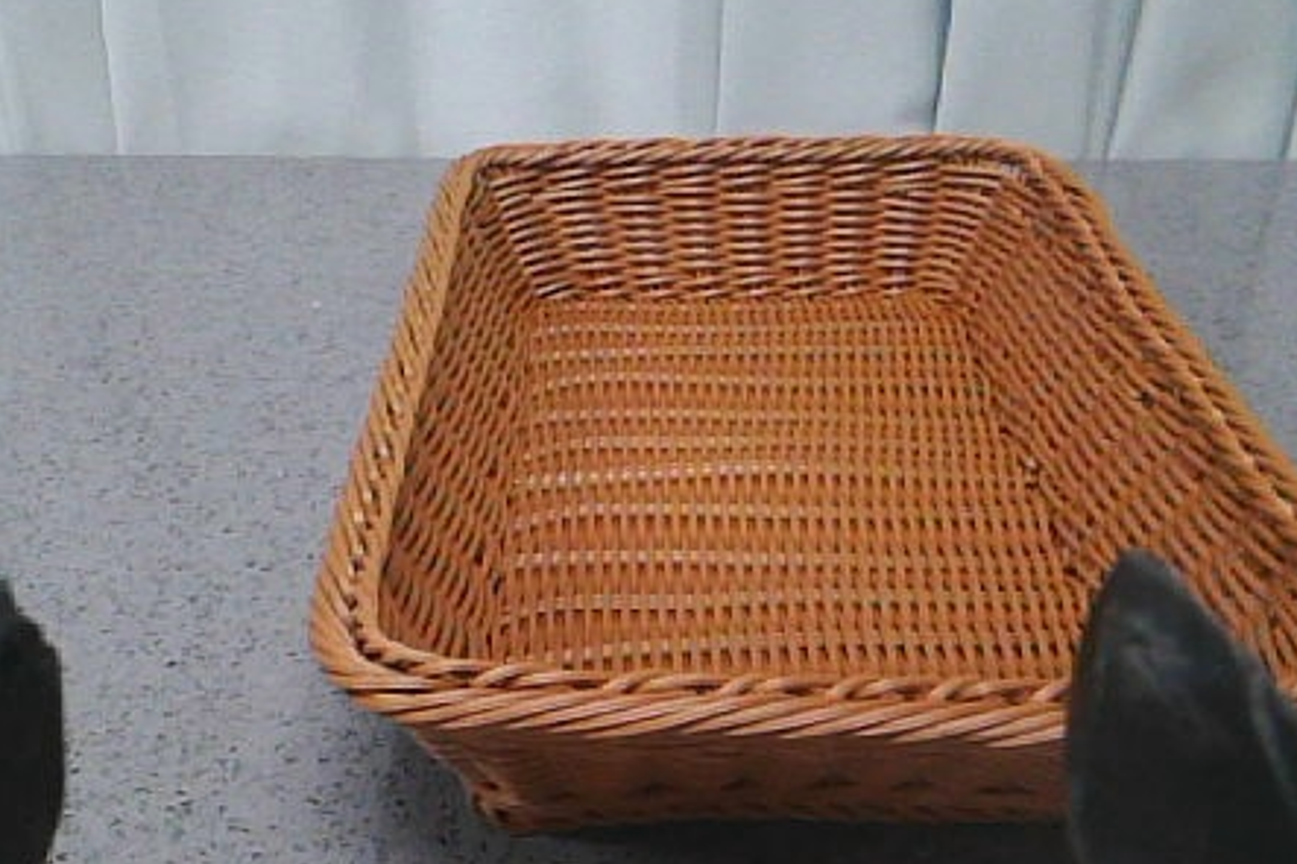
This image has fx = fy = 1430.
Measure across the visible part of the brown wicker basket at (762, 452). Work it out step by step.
True span ≈ 24.1 cm
Edge pixels: (346, 489), (1295, 470)
Span in pixels = √((1295 - 346)² + (489 - 470)²) = 949 px
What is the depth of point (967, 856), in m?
0.341
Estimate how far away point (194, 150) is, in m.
0.762
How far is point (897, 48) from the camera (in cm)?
73.9
